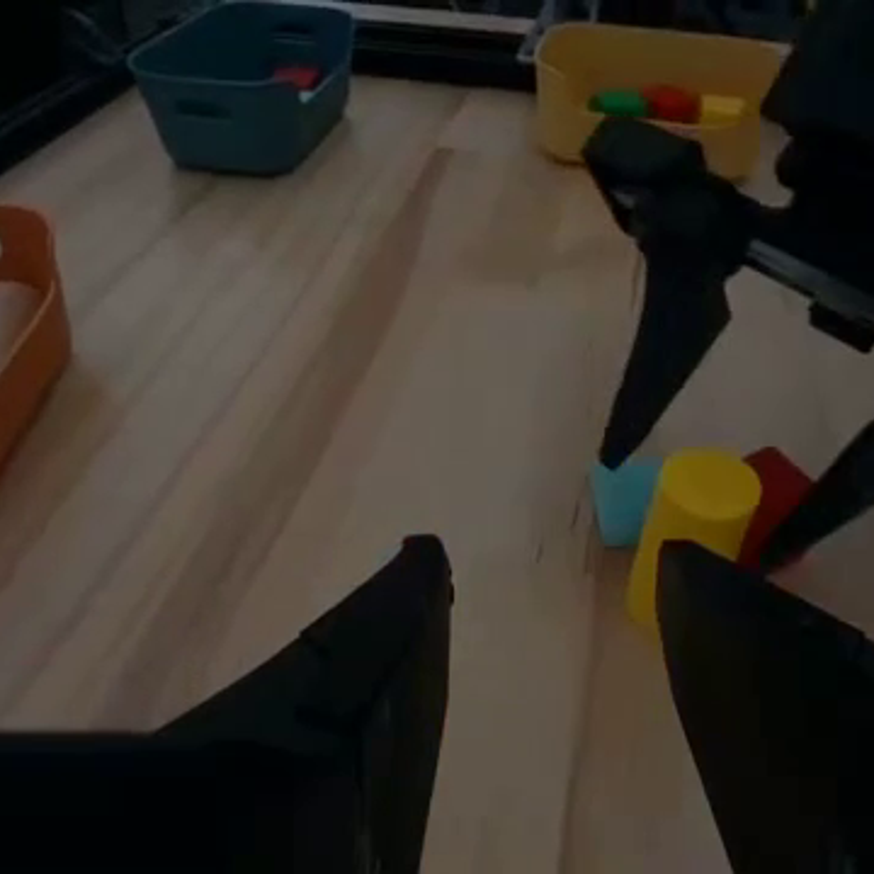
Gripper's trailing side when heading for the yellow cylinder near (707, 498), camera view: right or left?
Left
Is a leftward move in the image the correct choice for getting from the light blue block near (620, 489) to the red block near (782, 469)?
No
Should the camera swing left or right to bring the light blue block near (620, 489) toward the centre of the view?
Right
